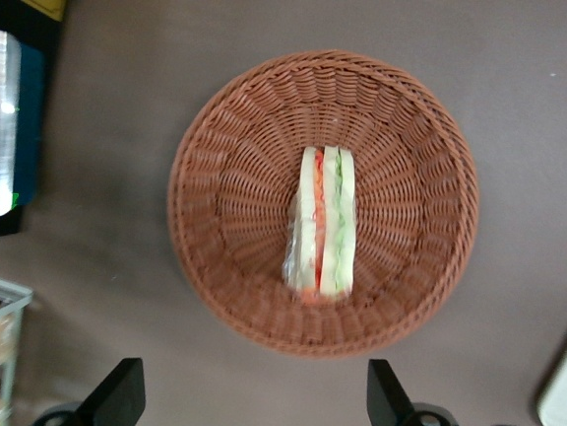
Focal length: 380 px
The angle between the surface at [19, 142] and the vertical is 21 degrees.
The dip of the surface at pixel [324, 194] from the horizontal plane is 40 degrees.
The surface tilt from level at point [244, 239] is 5 degrees.
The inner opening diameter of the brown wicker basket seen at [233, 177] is 10.8in.
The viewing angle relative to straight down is 11 degrees.
